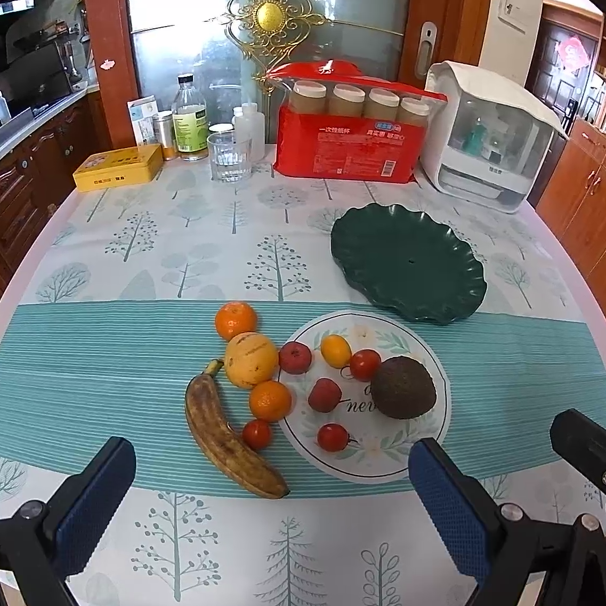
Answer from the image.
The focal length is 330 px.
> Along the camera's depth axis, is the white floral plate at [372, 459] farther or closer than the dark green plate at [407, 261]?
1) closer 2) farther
1) closer
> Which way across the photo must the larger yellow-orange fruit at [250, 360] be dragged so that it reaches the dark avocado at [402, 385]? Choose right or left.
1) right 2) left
1) right
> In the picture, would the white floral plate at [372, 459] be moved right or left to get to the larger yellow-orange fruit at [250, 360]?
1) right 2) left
2) left
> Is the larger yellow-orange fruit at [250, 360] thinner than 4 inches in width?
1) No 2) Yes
2) Yes
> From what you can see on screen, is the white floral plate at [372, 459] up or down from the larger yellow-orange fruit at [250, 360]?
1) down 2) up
1) down
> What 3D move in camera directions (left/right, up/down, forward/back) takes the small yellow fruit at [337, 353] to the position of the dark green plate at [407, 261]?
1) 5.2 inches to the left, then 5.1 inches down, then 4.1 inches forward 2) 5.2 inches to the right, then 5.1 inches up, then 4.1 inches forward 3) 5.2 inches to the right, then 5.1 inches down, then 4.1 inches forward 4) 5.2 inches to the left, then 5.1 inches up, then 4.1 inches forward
2) 5.2 inches to the right, then 5.1 inches up, then 4.1 inches forward
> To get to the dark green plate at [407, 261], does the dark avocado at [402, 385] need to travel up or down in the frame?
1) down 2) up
2) up
